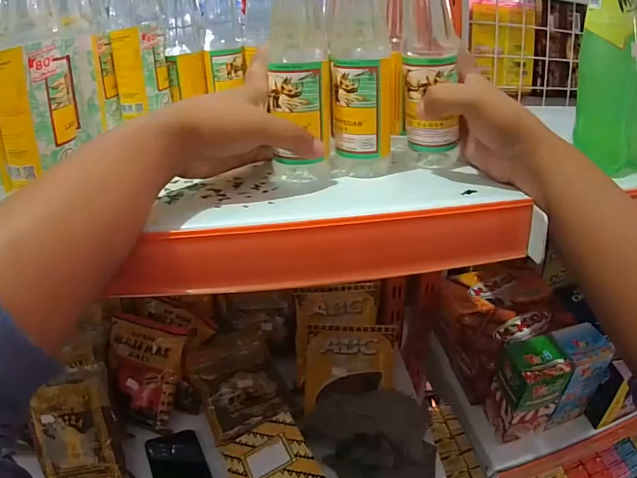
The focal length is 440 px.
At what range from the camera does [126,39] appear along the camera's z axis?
38.7 centimetres

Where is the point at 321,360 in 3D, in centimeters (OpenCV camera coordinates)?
(0.5, 17.6, 61.2)

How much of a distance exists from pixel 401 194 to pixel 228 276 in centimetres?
12.9

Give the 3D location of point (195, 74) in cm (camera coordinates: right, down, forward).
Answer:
(-13.8, -18.0, 44.4)

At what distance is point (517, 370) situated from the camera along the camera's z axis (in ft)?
1.58

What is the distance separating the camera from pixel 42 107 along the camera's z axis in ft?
0.78

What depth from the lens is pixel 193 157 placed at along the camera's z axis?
0.28m

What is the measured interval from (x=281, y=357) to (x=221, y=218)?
0.44 metres

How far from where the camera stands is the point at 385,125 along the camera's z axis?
12.44 inches

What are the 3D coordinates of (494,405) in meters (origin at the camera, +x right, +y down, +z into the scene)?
(0.246, 0.239, 0.547)

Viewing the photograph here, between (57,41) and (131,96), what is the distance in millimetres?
182

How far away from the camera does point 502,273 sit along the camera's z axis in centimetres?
70.1

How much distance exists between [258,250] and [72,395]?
16.80 inches

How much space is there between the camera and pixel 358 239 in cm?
27.5

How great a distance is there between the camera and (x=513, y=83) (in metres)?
0.58

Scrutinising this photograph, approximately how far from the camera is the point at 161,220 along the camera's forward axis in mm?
273

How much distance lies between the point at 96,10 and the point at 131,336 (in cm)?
44.9
